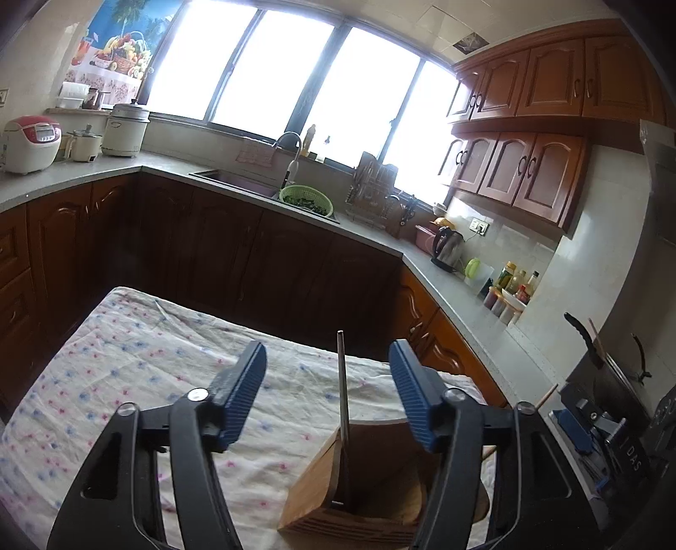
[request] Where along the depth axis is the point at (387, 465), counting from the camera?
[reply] about 16.9 cm
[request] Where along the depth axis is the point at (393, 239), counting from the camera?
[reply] about 152.2 cm
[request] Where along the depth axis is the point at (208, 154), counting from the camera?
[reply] about 150.2 cm
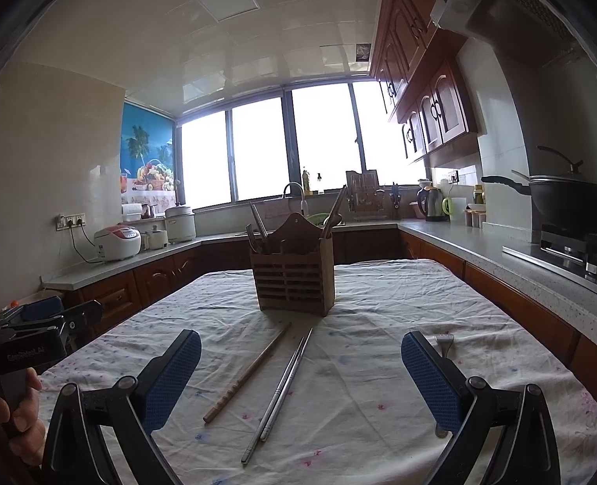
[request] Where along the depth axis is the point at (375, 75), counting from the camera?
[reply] about 185.9 cm
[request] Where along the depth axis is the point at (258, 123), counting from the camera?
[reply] about 233.5 cm
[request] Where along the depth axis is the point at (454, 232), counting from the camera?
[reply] about 87.9 cm
